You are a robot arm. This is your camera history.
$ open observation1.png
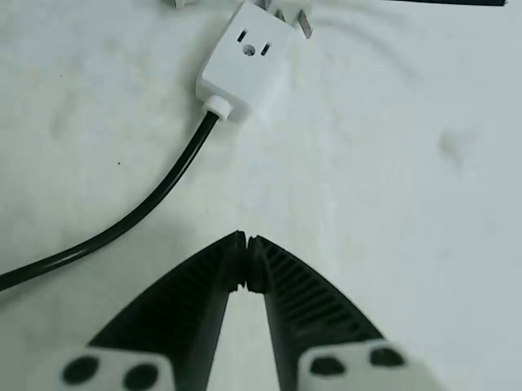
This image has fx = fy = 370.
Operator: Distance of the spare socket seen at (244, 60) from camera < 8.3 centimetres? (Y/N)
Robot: N.
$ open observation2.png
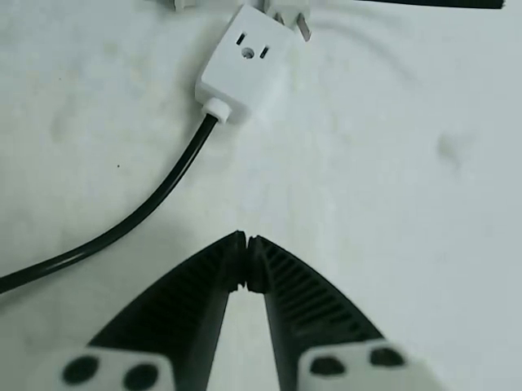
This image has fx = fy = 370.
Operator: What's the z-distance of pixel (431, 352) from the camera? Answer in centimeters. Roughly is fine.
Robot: 17 centimetres.
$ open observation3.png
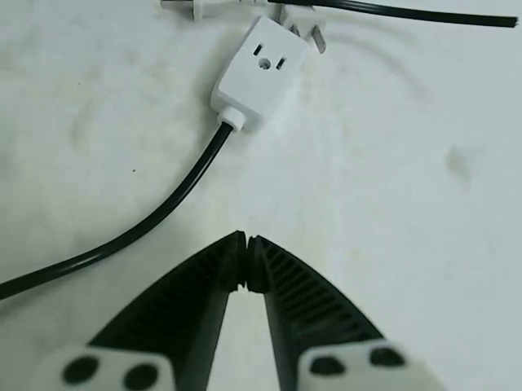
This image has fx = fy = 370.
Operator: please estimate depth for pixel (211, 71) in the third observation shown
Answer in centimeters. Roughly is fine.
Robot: 18 centimetres.
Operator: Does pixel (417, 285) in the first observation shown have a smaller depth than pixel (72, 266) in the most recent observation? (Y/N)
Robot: N.
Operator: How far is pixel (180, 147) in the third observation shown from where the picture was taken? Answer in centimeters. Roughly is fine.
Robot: 17 centimetres.
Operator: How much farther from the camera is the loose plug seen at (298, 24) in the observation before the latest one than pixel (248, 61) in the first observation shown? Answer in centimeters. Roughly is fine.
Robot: 3 centimetres.
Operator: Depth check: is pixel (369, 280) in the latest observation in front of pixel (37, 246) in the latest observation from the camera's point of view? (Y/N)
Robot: N.
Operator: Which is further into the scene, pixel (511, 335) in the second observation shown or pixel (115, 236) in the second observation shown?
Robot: Pixel (511, 335) in the second observation shown.
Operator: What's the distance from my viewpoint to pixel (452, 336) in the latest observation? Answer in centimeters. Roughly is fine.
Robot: 17 centimetres.
